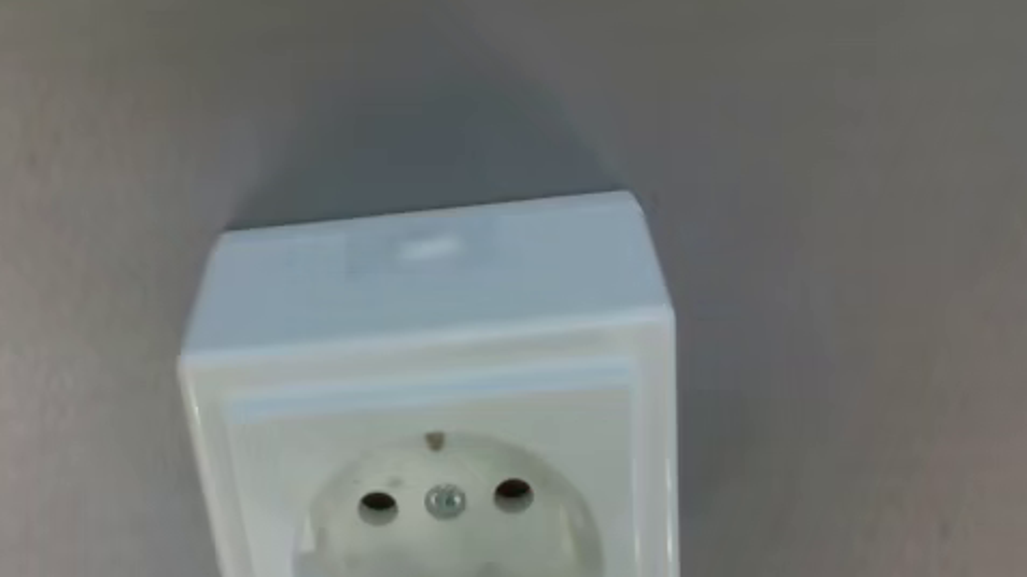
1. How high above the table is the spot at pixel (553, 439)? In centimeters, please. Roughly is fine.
5 cm
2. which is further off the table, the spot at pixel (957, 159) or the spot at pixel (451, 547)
the spot at pixel (451, 547)
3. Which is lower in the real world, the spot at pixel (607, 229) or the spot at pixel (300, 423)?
the spot at pixel (607, 229)
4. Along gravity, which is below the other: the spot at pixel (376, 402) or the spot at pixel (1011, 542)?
the spot at pixel (1011, 542)
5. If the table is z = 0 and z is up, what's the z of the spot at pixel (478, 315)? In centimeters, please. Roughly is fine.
4 cm
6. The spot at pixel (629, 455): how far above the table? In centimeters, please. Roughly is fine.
5 cm
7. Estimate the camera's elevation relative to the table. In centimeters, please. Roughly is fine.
19 cm
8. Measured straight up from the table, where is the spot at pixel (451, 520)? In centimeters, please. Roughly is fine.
3 cm
